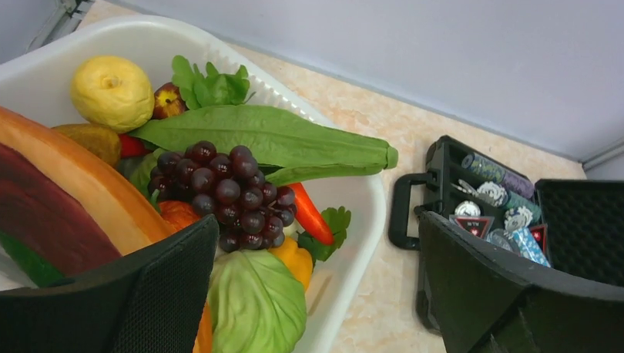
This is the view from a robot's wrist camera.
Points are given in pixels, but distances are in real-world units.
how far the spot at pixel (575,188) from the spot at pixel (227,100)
63.4 cm
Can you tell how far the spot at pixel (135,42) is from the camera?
34.3 cm
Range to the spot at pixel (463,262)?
10.1 cm
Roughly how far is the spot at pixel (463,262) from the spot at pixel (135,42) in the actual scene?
37.0 cm
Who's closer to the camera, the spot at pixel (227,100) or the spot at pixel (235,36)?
The spot at pixel (227,100)
